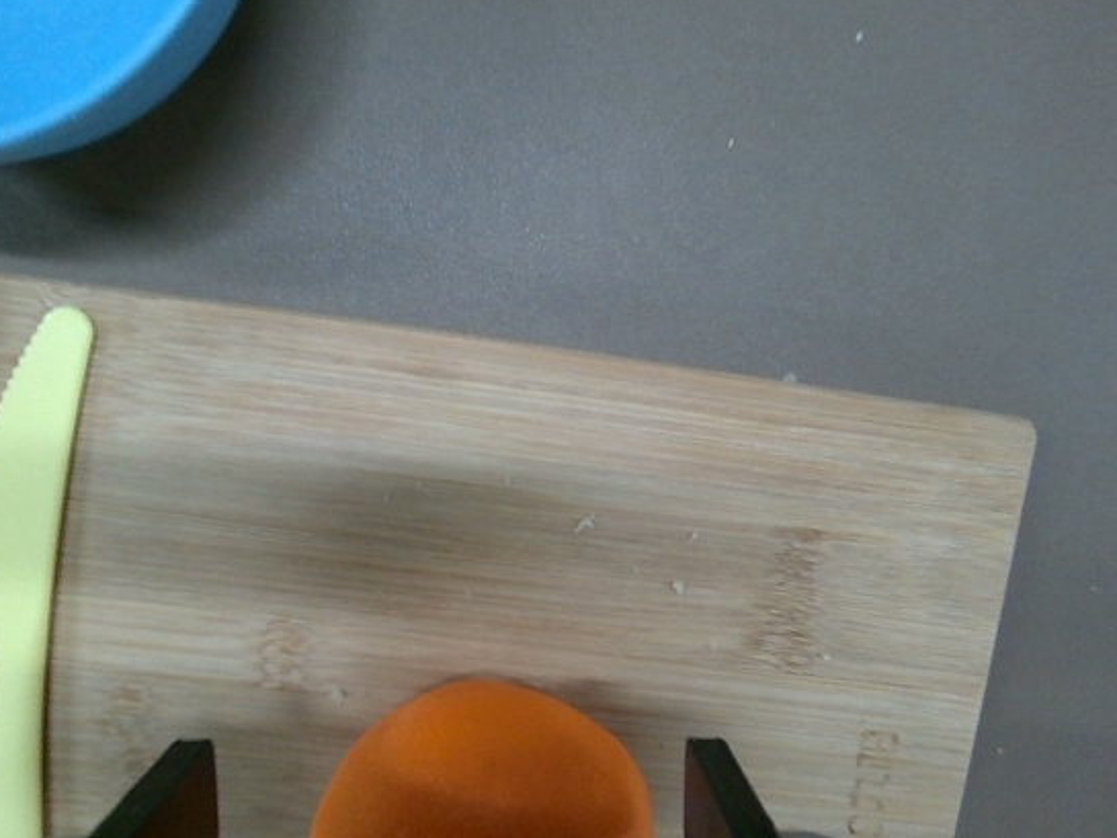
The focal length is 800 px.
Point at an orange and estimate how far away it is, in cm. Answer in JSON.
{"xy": [480, 816], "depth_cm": 15.0}
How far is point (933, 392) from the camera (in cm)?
20.9
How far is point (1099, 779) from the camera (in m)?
0.222
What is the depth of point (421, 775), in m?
0.156
